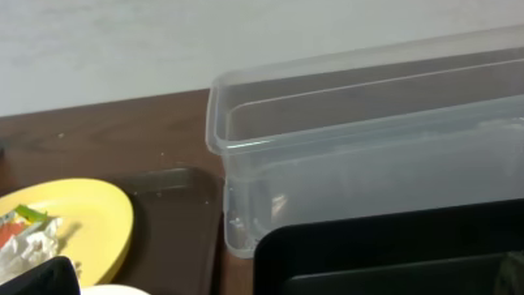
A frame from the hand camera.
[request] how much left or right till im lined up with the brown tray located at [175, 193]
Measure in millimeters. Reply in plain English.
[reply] About 101 millimetres left, I think.
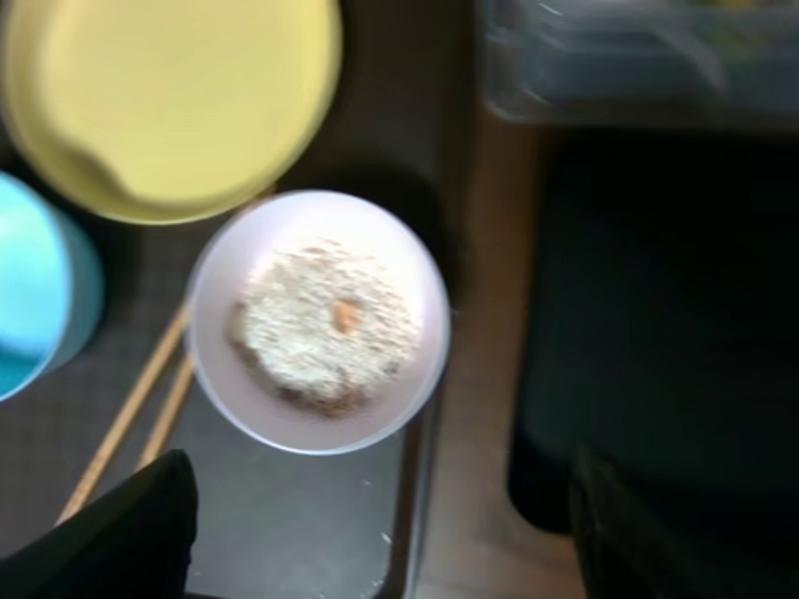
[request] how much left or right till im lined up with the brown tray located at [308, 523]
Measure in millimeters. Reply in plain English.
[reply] About 36 millimetres left, I think.
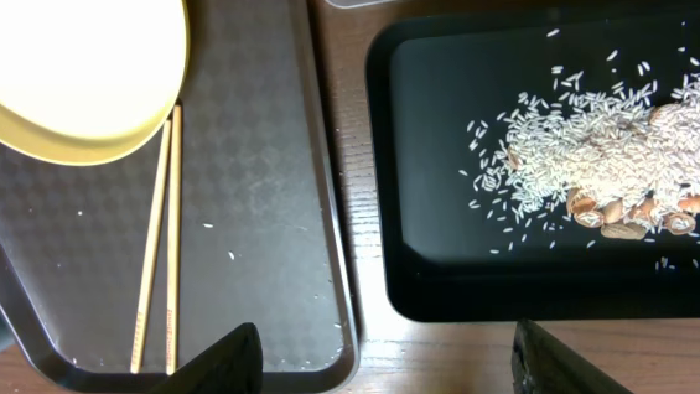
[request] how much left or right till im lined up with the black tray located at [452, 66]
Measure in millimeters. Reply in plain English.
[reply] About 43 millimetres right, I think.
